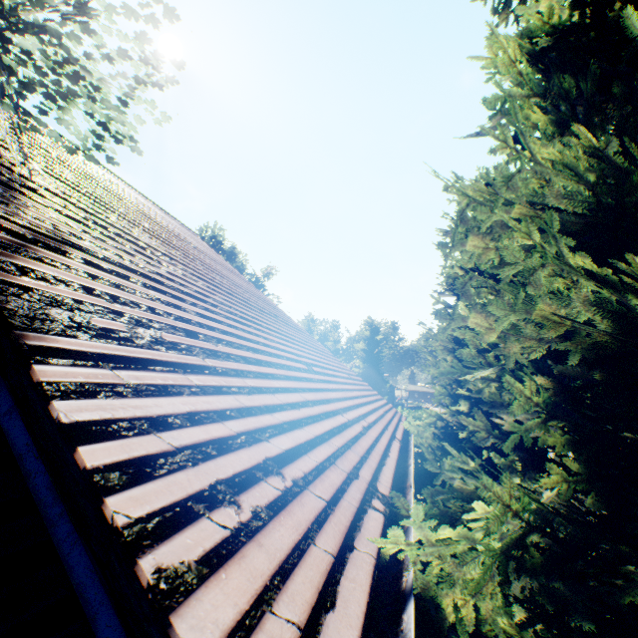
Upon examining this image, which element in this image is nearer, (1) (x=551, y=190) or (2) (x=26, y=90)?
(1) (x=551, y=190)

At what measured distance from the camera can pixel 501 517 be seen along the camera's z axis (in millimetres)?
1645

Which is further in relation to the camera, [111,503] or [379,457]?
[379,457]

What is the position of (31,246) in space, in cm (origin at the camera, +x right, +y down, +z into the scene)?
(-159, -40, 176)

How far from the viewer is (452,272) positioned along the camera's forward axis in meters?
8.57

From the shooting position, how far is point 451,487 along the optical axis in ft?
9.49

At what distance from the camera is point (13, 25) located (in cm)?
255

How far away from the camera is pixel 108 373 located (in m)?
1.39

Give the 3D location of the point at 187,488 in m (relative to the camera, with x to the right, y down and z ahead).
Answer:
(-0.49, 0.64, 1.20)

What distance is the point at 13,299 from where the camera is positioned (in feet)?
4.33

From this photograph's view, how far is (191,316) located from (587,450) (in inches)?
122

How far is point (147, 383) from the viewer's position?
5.05 feet

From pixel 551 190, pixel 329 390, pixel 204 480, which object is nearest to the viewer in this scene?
pixel 204 480

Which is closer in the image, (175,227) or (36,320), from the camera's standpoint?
(36,320)

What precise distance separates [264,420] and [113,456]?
120 cm

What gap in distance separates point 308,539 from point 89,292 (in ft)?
5.79

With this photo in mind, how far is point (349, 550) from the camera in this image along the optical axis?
65.9 inches

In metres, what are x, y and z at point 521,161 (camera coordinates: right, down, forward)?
(1.33, -1.03, 2.09)

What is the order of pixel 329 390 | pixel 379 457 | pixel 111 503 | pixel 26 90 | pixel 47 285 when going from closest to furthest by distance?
pixel 111 503
pixel 47 285
pixel 26 90
pixel 379 457
pixel 329 390

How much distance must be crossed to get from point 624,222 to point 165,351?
2768mm

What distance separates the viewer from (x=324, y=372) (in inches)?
228

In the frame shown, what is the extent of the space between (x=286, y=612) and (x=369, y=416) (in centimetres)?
465

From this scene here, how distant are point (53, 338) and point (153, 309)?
1.01 metres
